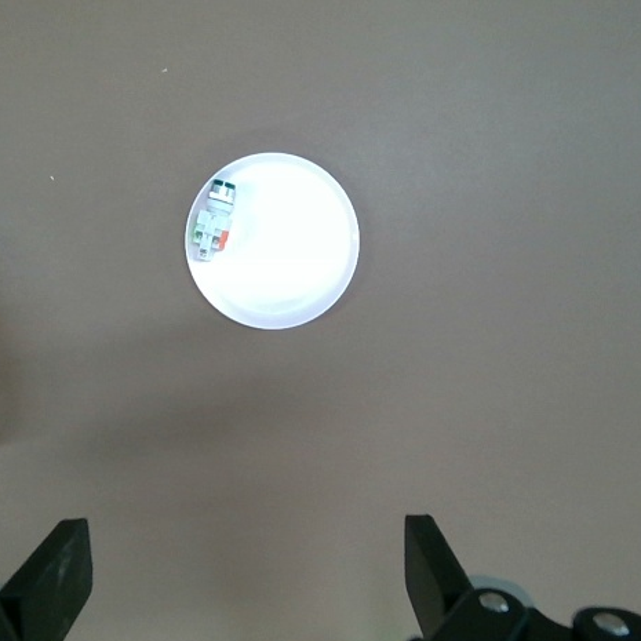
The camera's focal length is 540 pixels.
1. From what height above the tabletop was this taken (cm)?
59
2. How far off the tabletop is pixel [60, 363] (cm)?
0
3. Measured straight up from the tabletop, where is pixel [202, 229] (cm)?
4
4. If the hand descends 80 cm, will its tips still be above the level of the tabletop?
no
